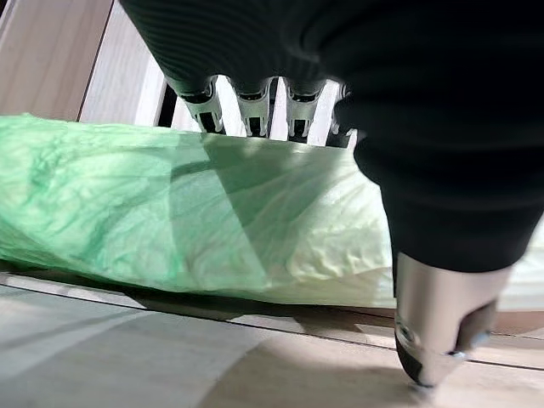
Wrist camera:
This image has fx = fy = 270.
The estimated depth of the surface at (268, 337) from the camera is 97 millimetres.
The estimated depth of the surface at (460, 332) from the camera is 68 millimetres.
The estimated depth of the surface at (115, 128) from the camera is 128 millimetres.
The estimated depth of the surface at (37, 279) from the camera is 120 millimetres.
The estimated depth of the surface at (308, 70) from the camera is 85 millimetres.
